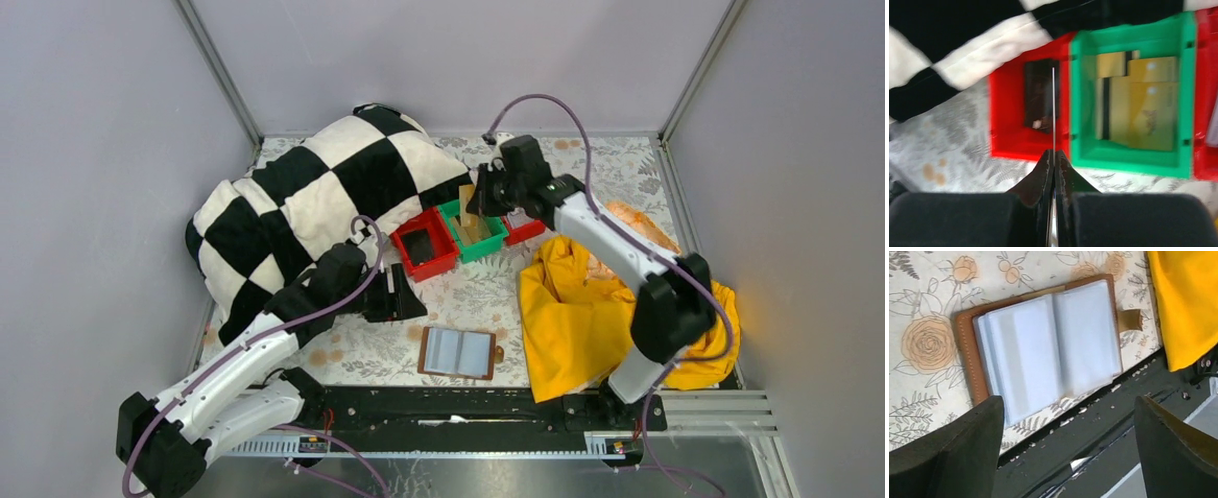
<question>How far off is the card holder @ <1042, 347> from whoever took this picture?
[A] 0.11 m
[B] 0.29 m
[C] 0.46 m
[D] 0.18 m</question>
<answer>B</answer>
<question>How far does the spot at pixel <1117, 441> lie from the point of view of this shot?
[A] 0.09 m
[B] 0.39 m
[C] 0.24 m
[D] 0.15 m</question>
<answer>B</answer>
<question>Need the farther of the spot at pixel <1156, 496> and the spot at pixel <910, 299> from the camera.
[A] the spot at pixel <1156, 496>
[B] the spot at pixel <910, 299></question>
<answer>B</answer>
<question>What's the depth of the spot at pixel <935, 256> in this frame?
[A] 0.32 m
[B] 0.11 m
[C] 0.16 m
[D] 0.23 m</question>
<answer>D</answer>
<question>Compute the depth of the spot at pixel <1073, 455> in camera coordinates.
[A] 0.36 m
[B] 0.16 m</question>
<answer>A</answer>
